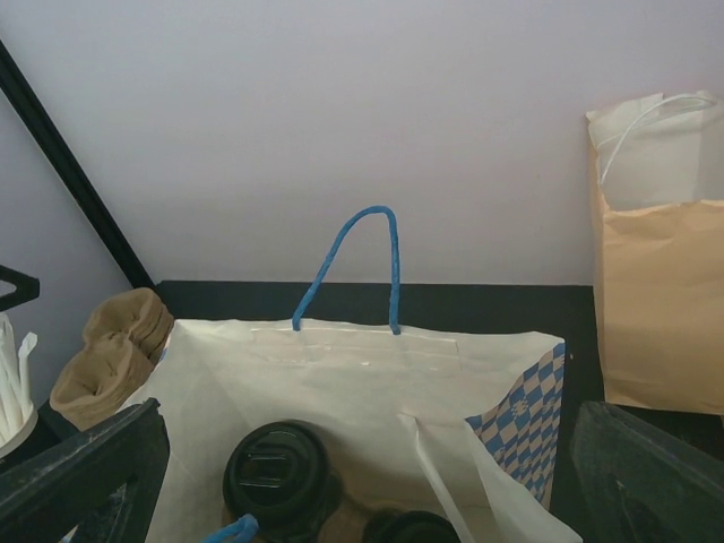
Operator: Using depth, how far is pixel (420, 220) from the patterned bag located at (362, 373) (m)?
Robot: About 0.381 metres.
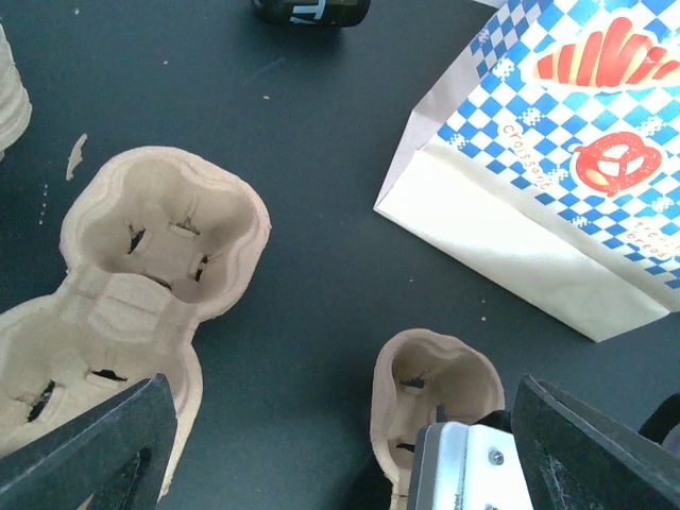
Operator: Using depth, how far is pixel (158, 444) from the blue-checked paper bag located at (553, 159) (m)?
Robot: About 0.293 metres.
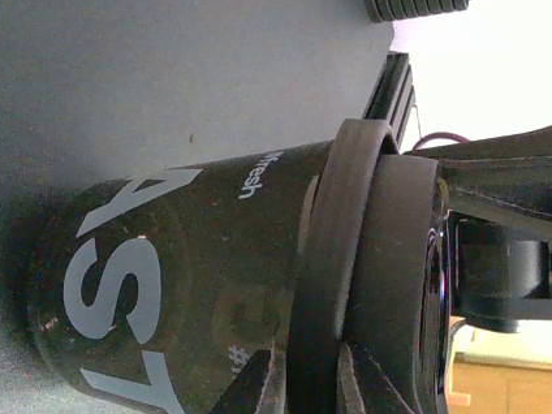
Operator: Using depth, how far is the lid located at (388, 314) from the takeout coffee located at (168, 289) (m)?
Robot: About 0.049 metres.
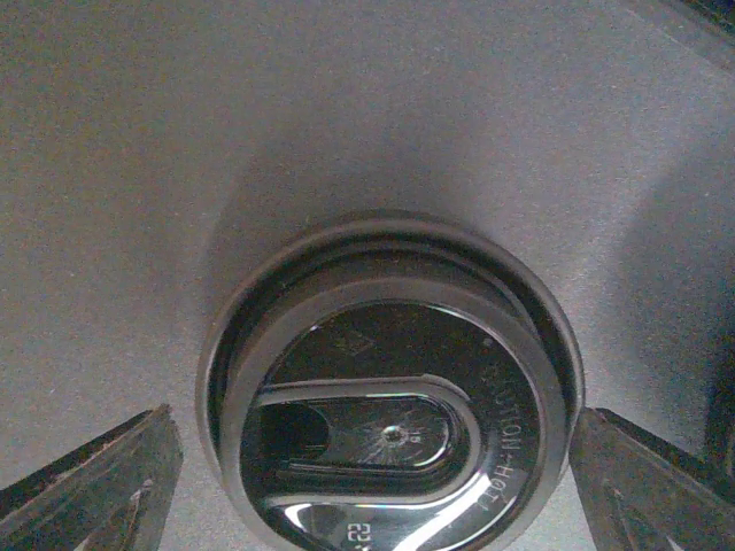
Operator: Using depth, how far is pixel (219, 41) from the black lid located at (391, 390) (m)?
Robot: About 0.088 metres.
